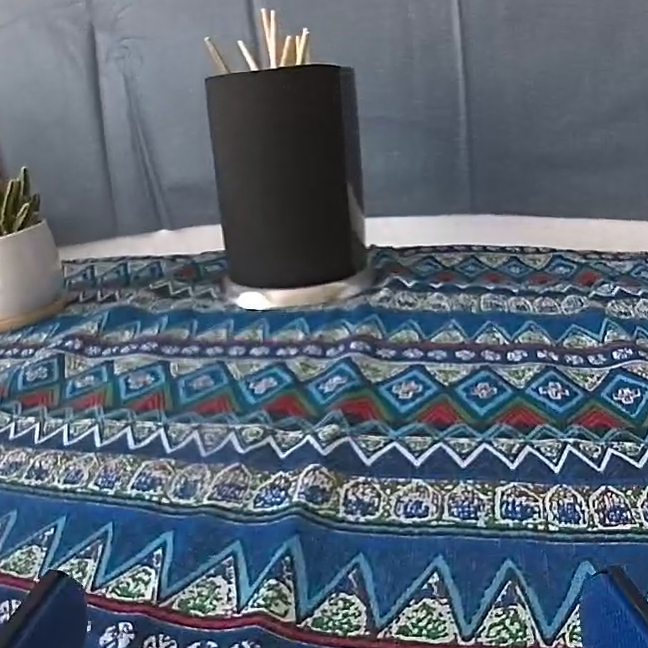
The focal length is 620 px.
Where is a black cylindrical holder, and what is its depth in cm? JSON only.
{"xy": [285, 127], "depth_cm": 36.8}
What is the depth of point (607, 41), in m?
0.474
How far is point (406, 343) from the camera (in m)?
0.346
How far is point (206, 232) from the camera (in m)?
0.666
